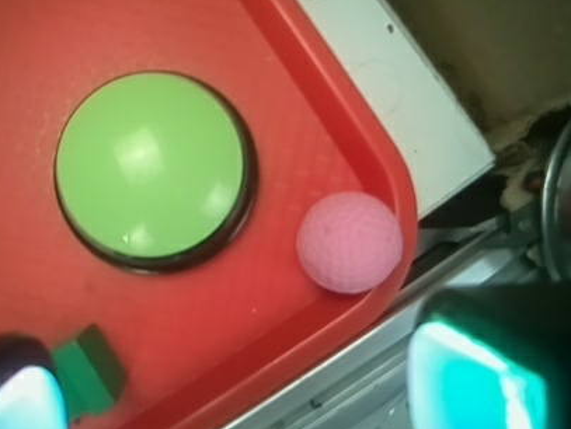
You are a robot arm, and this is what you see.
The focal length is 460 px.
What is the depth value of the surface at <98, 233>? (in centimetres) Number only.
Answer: 16.8
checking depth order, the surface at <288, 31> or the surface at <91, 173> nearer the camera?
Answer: surface at <91, 173>
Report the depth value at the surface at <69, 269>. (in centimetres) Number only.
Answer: 19.1
